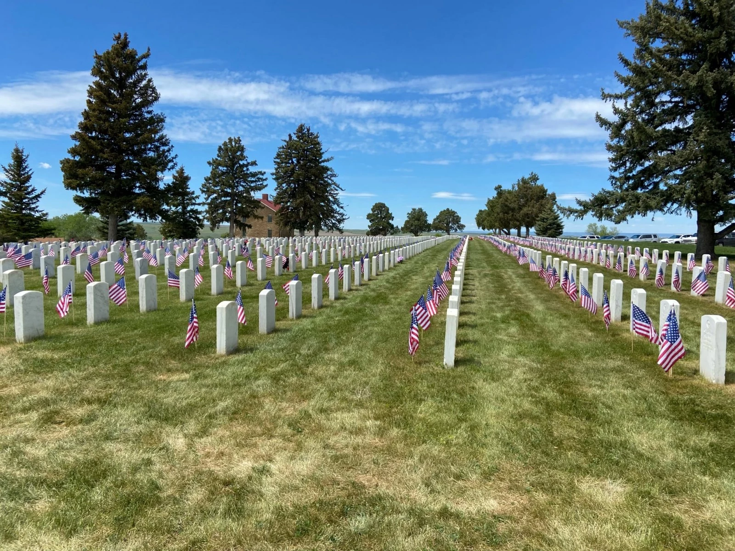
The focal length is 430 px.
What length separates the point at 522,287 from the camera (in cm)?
1420

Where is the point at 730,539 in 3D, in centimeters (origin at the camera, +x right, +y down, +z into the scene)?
(228, 166, 268)

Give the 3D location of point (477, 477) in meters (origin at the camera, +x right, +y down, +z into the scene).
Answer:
(0.87, 1.59, 3.35)

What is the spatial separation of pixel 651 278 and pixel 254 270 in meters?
15.6

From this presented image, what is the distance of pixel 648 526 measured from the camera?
281 cm

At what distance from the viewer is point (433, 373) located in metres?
5.76

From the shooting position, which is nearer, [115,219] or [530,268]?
[530,268]

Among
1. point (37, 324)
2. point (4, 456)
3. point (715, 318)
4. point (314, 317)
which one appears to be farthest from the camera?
point (314, 317)

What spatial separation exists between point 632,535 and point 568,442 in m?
1.17

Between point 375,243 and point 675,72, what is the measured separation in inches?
796

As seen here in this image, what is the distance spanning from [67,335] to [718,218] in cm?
2812

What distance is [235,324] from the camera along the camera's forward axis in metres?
6.58

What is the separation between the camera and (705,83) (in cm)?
2070

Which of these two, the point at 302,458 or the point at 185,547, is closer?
the point at 185,547

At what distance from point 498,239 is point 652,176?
1082 inches

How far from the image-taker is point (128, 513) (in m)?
2.89

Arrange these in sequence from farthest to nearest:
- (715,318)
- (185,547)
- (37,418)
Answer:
(715,318) → (37,418) → (185,547)

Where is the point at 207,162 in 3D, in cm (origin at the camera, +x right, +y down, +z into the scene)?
(-1962, -1386, 5253)

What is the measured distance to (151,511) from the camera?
115 inches

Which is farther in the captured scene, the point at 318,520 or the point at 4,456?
the point at 4,456

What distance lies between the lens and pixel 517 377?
5.58 meters

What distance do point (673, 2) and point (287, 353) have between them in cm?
2844

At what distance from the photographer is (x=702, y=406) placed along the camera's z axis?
15.2 feet
